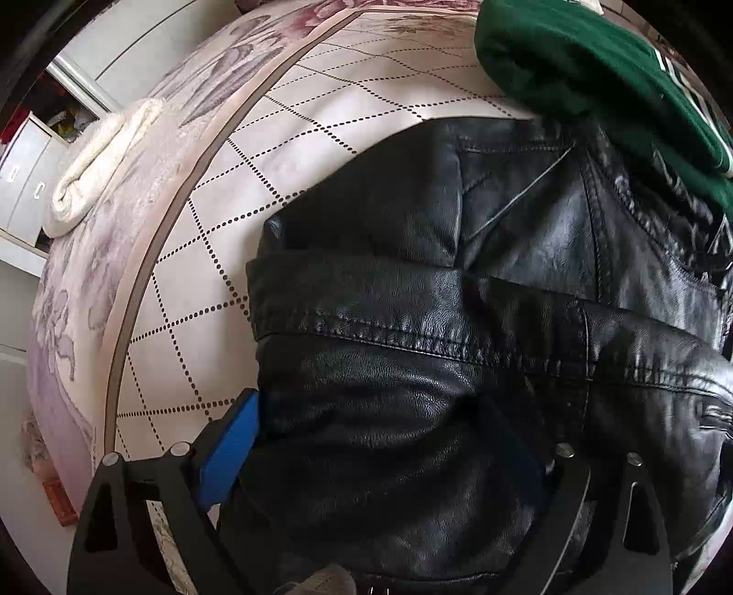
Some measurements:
The image puts the spot at pixel (x=151, y=403) at a depth of 0.175 meters.
From the black jacket at (x=458, y=321) to the spot at pixel (x=418, y=463) it is 0.059 meters.
The real-world distance between the bed at (x=321, y=110) and the spot at pixel (x=151, y=403) is approximately 0.304 meters.
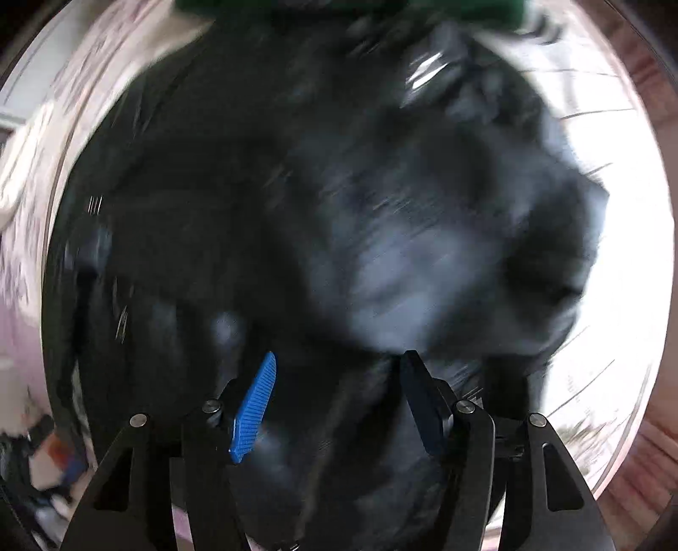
The image puts the spot at pixel (x=337, y=92) at a depth of 0.100 meters.
From the spot at pixel (x=429, y=330) to the dark garment at (x=340, y=212) it is 0.062 meters.
The real-world distance between the spot at pixel (x=337, y=92) and the spot at pixel (x=169, y=197) is approximately 0.100 meters.
